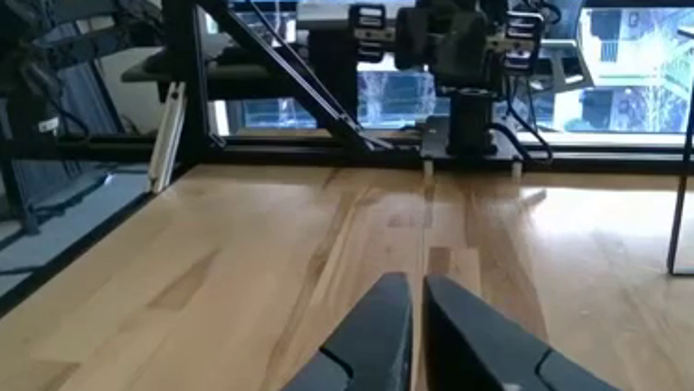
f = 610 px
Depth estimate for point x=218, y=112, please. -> 83.2 cm
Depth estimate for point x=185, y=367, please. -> 39.8 cm
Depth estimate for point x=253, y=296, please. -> 48.2 cm
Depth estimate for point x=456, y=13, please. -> 55.2 cm
